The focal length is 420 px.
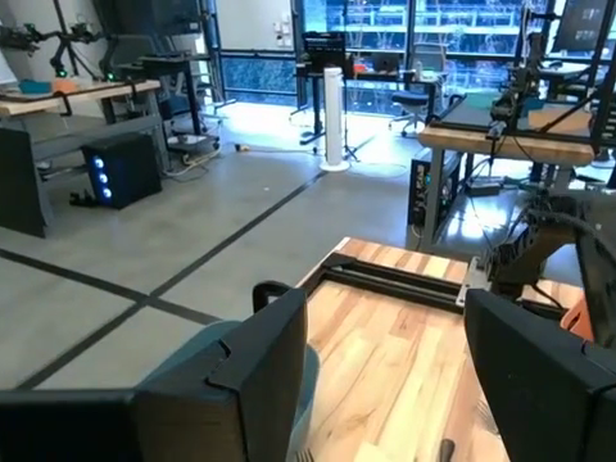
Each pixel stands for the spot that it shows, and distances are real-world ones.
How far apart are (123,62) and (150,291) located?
2.320 m

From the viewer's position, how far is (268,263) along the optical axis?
244.2 cm

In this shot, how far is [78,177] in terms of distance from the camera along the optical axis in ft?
11.419

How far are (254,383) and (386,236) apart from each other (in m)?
2.624

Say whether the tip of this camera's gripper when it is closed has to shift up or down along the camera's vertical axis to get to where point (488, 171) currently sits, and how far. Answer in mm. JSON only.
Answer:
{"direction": "up", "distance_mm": 468}

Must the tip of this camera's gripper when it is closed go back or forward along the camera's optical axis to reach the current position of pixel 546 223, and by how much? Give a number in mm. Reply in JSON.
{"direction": "forward", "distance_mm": 302}

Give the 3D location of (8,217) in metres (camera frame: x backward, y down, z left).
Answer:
(-2.973, -0.089, 2.001)

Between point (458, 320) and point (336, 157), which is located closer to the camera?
point (458, 320)

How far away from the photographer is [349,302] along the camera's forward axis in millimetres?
818

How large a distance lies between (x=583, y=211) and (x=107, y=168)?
3.177m

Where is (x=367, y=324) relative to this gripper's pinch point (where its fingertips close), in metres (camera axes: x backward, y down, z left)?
(-0.648, 0.151, -0.090)

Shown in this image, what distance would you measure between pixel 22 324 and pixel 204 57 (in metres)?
2.854

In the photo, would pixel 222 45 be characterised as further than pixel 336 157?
Yes

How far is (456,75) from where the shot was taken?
4.344 meters

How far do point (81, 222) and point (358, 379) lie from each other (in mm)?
2912

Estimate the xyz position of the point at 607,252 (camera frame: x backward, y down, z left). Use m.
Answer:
(-0.319, 0.017, -0.248)

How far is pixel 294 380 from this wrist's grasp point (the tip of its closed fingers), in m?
0.032

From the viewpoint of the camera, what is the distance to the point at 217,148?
14.281 feet

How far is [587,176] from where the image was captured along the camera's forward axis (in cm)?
316.3

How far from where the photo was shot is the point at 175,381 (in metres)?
0.062

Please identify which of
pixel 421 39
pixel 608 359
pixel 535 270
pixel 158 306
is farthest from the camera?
pixel 421 39

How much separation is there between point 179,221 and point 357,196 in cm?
131.2

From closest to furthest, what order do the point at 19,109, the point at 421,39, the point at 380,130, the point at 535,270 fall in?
the point at 535,270, the point at 19,109, the point at 421,39, the point at 380,130

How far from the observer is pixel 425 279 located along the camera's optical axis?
33.46 inches

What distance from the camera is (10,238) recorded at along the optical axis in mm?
2860

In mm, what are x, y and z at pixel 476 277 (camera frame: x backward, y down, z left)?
(-830, 97, -350)

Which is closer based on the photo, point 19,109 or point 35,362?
point 35,362
